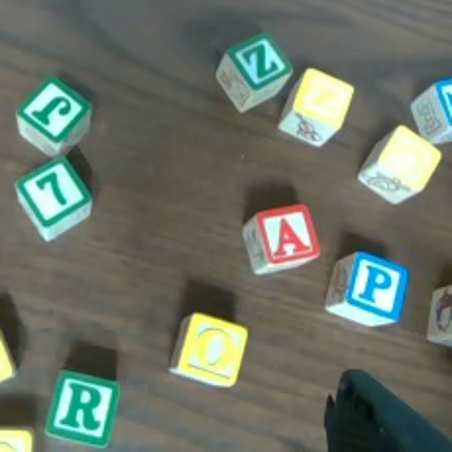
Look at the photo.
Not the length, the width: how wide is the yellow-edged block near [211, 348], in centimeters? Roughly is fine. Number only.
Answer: 3
